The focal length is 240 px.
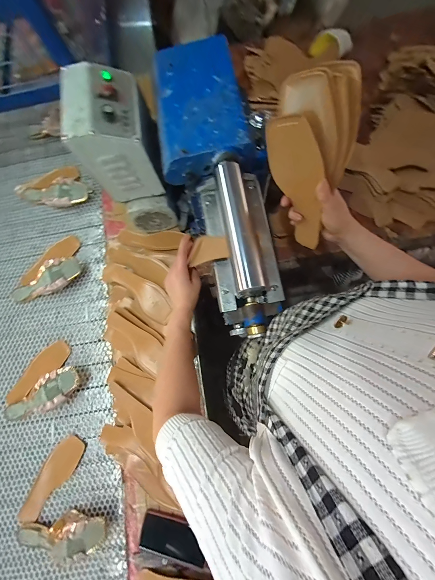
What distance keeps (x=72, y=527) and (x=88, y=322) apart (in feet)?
1.63

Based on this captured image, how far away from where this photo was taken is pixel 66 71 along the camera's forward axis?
47.5 cm

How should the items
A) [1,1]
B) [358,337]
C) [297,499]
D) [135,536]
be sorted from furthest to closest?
[135,536], [1,1], [358,337], [297,499]

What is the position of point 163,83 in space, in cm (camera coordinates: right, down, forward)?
(-11.0, -41.8, 48.3)

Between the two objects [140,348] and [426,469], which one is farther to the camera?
[140,348]

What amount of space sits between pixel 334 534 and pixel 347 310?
0.20 m

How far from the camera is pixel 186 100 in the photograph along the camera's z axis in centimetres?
46.4

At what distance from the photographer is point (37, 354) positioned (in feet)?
2.37

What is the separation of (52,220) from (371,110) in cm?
108.7

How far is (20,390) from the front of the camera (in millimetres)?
687

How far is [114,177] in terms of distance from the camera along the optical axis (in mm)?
535

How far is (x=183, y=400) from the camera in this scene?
1.214ft

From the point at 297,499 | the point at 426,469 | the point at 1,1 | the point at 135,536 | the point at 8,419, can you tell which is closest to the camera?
the point at 426,469

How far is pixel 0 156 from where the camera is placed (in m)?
0.86

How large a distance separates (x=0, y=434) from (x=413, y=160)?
1.43 m

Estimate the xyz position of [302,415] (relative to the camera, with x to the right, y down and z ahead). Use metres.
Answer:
(0.071, 0.105, 0.199)

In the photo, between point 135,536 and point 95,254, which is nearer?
point 135,536

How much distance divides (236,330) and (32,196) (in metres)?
0.84

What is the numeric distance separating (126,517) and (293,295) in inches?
44.70

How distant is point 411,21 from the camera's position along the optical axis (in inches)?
30.37

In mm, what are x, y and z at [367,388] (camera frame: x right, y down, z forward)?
(110, 73, 175)

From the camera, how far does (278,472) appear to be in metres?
0.17

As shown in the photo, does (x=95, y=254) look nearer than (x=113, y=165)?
No
